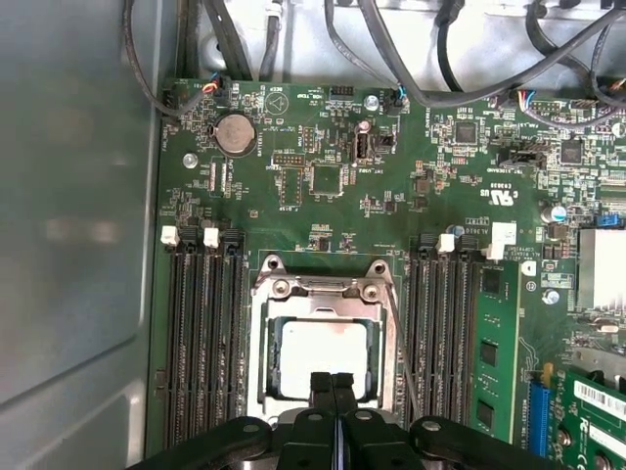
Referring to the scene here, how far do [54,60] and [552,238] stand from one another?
23.4 cm

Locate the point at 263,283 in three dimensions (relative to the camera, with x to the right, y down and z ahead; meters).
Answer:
(-0.024, 0.023, 0.200)

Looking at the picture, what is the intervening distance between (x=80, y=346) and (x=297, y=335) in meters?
0.095

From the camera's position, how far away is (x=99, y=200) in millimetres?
152

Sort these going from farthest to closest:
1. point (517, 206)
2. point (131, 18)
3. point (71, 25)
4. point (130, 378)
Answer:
point (517, 206) → point (130, 378) → point (131, 18) → point (71, 25)

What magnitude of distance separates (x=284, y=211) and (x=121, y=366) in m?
0.107

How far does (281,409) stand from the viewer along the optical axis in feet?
0.636

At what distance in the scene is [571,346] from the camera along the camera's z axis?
0.206 metres

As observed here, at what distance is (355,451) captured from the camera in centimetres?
10.0

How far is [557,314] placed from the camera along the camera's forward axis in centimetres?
20.6

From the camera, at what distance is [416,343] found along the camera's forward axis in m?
0.203

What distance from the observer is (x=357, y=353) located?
19.6 cm

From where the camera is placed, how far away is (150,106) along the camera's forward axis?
0.196 m

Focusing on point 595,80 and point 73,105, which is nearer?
point 73,105

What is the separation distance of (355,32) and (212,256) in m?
0.150

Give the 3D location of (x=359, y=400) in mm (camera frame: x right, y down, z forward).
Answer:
(25, 82, 195)

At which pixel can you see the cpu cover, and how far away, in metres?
[265, 352], 0.198 metres

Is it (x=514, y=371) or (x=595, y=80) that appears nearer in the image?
(x=514, y=371)
